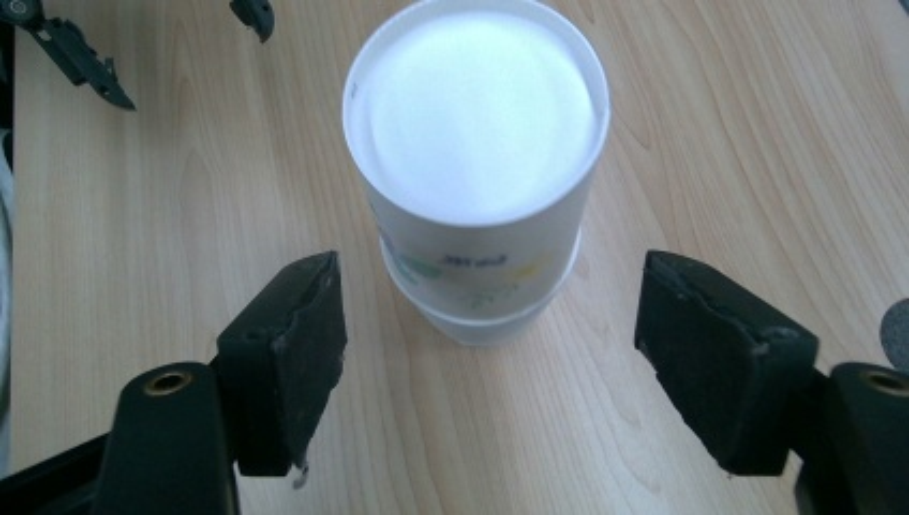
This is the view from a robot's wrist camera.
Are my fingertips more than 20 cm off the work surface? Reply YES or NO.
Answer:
NO
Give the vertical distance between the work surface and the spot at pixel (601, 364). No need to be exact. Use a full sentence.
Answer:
Relative to the work surface, the height of the spot at pixel (601, 364) is 0 cm.
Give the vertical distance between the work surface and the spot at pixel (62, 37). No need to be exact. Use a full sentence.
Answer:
Relative to the work surface, the height of the spot at pixel (62, 37) is 12 cm.
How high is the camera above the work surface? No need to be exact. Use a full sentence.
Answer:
The lens's height over the work surface is 27 cm.
